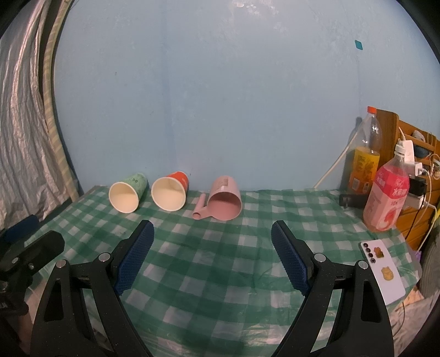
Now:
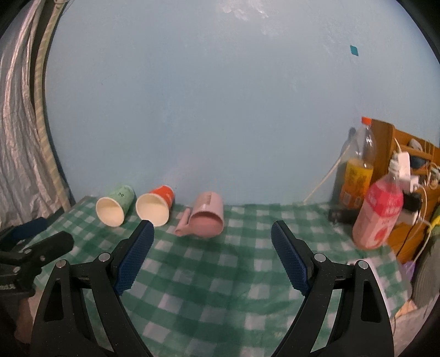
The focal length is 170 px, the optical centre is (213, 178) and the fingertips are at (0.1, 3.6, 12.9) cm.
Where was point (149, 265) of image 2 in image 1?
[166, 248]
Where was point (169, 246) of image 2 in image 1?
[187, 229]
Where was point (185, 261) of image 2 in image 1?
[205, 243]
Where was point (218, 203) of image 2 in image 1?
[235, 186]
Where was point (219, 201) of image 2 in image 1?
[236, 185]
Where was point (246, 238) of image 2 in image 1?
[263, 220]
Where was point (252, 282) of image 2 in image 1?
[273, 261]
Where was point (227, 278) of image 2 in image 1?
[248, 257]
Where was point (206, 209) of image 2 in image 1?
[225, 190]
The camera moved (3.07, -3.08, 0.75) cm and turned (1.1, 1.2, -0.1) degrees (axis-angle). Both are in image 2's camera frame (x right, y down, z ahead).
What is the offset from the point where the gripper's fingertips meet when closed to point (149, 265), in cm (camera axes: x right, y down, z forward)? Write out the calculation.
Match in image 1: (166, 248)
Lens distortion: too large to triangulate
Depth by eye ~ 28.4 cm
Right of the camera ~ -12.5 cm
Down from the camera ~ 16.9 cm
From the fingertips = (right, down, depth) - fingertips = (-12.5, 16.9, 28.4) - (0.1, 3.6, 12.9) = (-12.6, 13.3, 15.5) cm
Between the fingers? no
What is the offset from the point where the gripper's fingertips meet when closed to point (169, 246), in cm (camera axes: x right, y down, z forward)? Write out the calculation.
Match in image 1: (187, 229)
Lens distortion: too large to triangulate
Depth by eye ~ 33.3 cm
Right of the camera ~ -9.3 cm
Down from the camera ~ 14.5 cm
From the fingertips = (right, down, depth) - fingertips = (-9.3, 14.5, 33.3) - (0.1, 3.6, 12.9) = (-9.4, 10.9, 20.4) cm
Between the fingers? no
